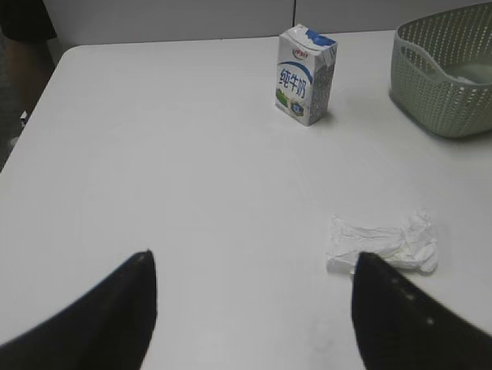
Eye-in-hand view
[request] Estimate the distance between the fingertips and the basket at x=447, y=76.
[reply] ~40.1 centimeters
